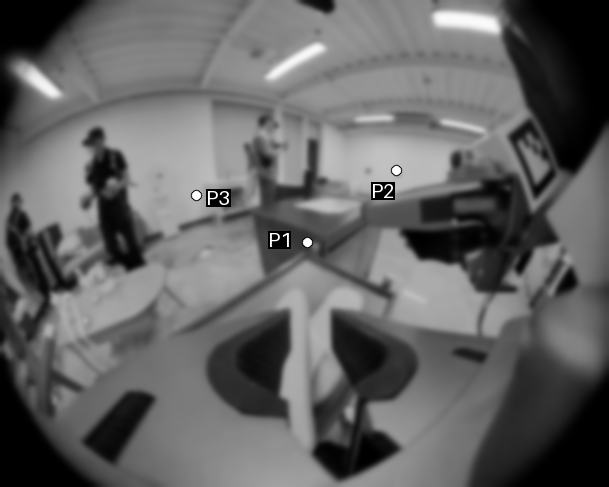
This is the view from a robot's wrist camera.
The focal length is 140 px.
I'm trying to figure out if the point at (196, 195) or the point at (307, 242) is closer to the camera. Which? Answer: point at (307, 242)
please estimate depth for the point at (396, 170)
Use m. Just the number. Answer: 4.07
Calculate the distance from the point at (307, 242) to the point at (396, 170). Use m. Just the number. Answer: 5.19
